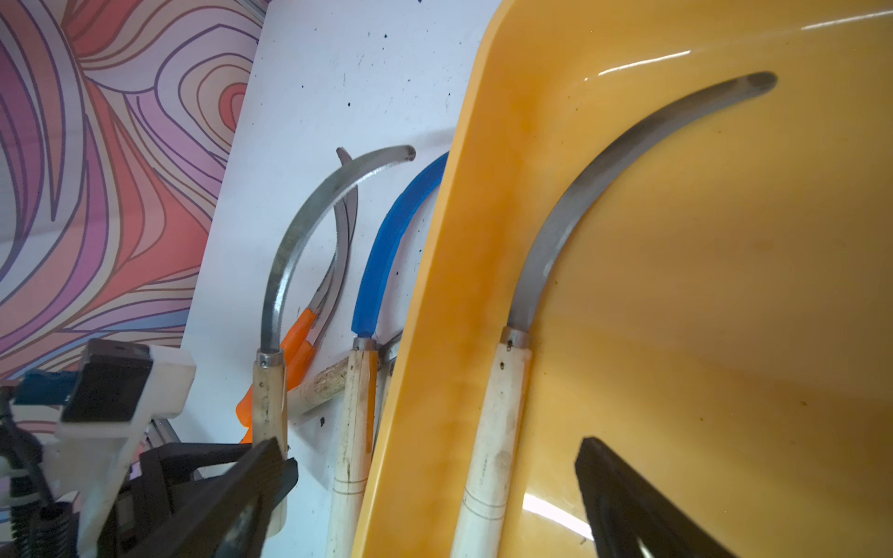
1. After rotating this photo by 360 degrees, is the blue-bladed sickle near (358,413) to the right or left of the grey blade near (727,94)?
left
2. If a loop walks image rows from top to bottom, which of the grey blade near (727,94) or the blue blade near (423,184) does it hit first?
the grey blade
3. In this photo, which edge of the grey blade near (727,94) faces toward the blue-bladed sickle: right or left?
left
